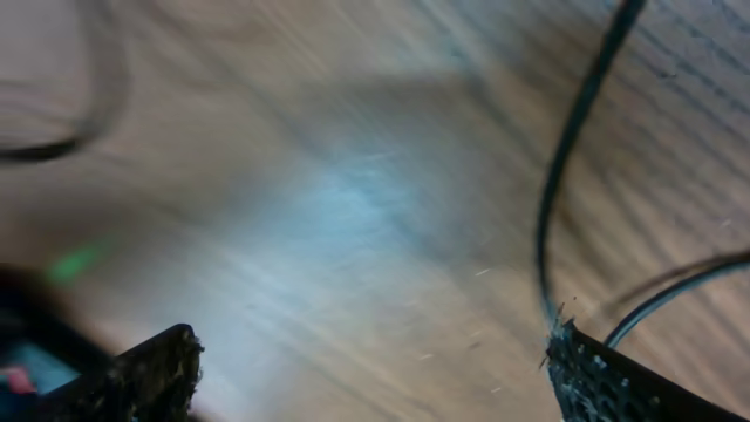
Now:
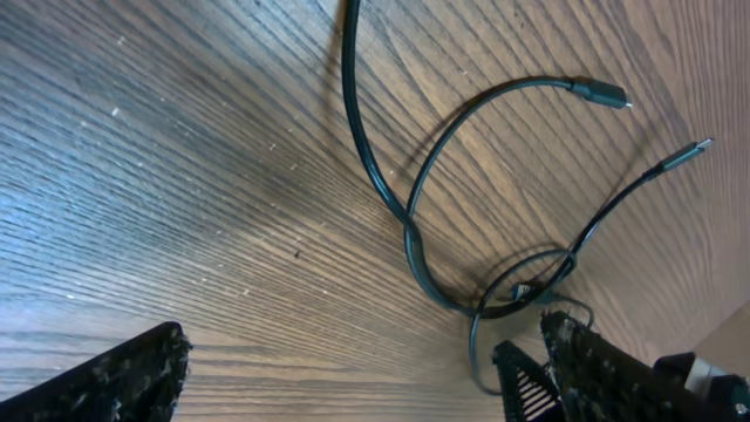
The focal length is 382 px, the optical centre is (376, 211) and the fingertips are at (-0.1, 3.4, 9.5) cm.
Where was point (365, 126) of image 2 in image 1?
[562, 248]
